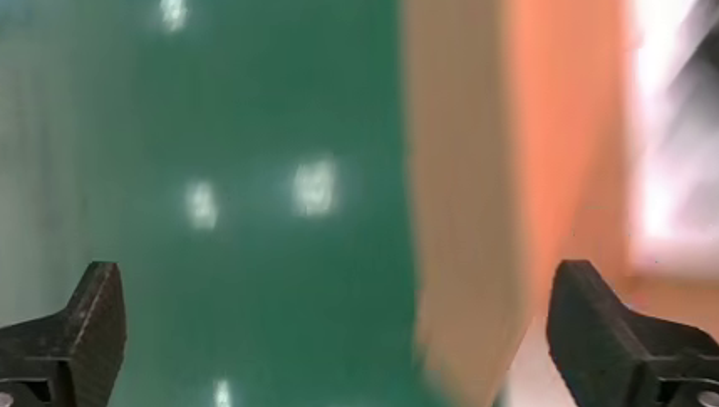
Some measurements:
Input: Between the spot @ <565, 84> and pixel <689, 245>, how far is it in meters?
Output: The straight-line distance between pixel <689, 245> and the spot @ <565, 84> is 0.071 m.
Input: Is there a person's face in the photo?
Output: No, there isn't.
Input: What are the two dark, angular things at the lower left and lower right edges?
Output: The gripper's fingers.
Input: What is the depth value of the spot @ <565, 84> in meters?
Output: The spot @ <565, 84> has a depth from the camera of 0.265 m.
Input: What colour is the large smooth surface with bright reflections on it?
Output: The large smooth surface is green.
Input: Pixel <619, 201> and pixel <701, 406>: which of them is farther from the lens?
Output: Between pixel <619, 201> and pixel <701, 406>, the one lying at greater depth is pixel <619, 201>.
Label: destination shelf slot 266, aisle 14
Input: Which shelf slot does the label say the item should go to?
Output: Slot 266
